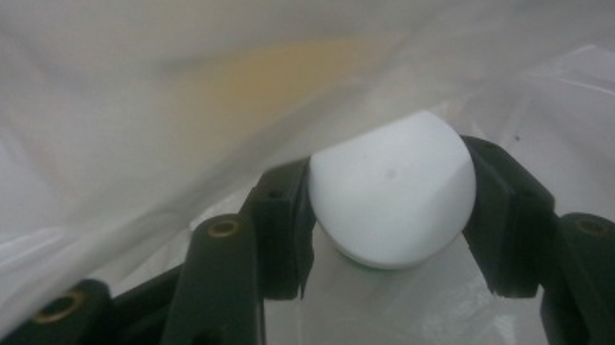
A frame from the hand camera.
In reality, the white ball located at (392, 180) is 0.036 meters wide.
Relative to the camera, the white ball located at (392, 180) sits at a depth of 0.081 meters.
